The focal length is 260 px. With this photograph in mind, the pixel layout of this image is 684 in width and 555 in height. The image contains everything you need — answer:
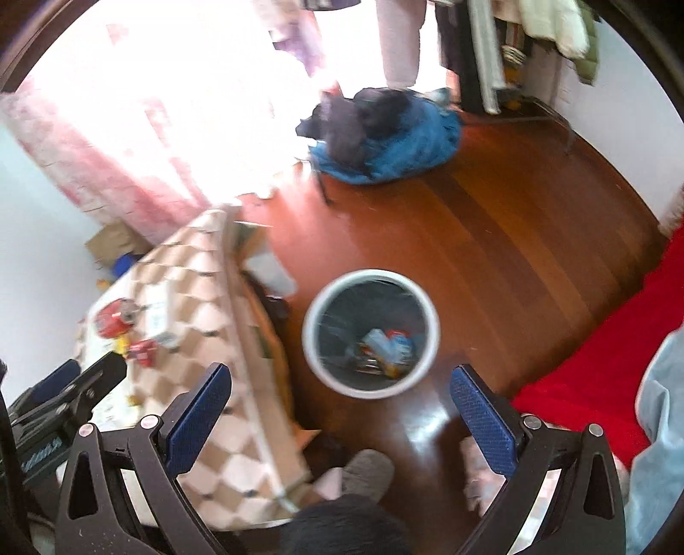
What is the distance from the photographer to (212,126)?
29.77 inches

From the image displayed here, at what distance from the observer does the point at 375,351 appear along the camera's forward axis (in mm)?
675

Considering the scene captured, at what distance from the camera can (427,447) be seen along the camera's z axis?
0.59 metres

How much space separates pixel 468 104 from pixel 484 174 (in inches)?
12.25

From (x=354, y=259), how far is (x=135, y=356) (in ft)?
2.29

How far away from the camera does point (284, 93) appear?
81.4 centimetres

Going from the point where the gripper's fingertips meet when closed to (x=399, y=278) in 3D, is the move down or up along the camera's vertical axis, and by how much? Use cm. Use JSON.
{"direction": "up", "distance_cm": 6.1}

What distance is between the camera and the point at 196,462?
27.7 cm

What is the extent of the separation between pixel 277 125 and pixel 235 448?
3.678ft

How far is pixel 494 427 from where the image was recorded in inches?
2.65

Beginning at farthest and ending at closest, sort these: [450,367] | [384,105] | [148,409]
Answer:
1. [384,105]
2. [450,367]
3. [148,409]

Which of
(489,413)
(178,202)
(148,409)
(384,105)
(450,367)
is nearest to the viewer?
(489,413)

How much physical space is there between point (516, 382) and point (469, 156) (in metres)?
0.94

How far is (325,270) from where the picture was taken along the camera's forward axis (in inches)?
34.84

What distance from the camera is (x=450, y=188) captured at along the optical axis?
2.974ft

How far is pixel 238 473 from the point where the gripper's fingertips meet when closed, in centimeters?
27.5

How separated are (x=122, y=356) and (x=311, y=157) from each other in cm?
95.5

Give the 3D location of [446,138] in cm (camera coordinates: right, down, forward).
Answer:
(40.4, -57.5, 82.0)

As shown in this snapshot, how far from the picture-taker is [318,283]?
0.87m

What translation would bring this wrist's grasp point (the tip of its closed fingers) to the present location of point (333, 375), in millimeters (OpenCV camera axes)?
(-13, 126, 357)

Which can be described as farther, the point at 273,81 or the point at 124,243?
the point at 124,243

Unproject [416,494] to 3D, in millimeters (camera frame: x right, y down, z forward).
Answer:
(207, 551, 534)

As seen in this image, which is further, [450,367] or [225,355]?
[450,367]

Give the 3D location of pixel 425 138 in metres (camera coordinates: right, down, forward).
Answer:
(0.305, -0.538, 0.791)

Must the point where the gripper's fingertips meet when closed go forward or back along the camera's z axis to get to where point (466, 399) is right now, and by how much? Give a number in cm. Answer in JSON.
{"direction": "back", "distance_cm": 3.9}

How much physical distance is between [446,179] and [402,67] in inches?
18.97

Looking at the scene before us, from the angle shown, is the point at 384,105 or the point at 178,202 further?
the point at 178,202
